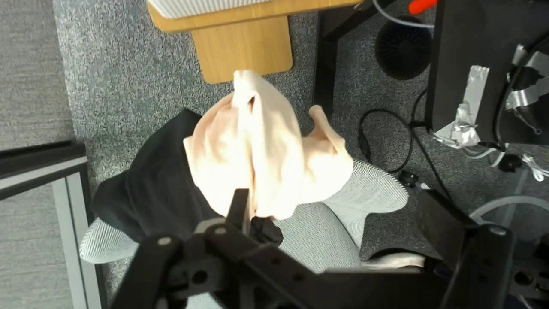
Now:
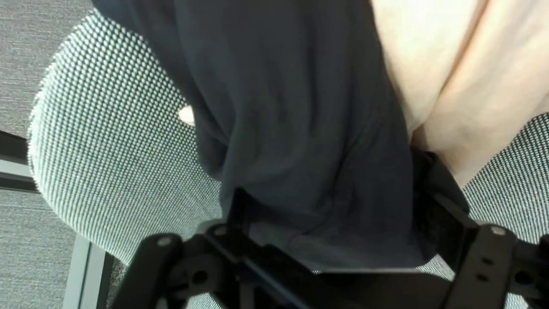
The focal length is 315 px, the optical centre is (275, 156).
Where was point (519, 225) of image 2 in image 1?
[335, 205]
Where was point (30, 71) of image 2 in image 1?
out of view
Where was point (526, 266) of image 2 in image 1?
on the gripper
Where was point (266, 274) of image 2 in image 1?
on the gripper
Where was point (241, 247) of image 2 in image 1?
on the gripper
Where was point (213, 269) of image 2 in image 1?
on the gripper
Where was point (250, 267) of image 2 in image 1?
on the gripper
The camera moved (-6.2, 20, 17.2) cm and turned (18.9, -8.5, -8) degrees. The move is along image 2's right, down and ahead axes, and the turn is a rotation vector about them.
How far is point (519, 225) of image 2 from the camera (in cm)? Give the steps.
In image 1: (335, 205)
Lens distortion: small
With the camera's turn undone = (335, 205) rotated by (-18.9, 8.5, 8) degrees = (379, 340)
Shift in x = 379 - 519 = -140 px
Pixels from centre = 379 - 275 = 104 px
Depth = (focal length · move right - pixels from centre · move ahead) / shift = (315 · (-6.2) - 104 · 17.2) / (-140) = (-1953 - 1788.8) / (-140) = -3741.8 / (-140) = 26.7 cm
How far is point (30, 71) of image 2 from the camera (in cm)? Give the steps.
In image 1: out of view, so can't triangulate
Estimated depth ≈ 103.4 cm
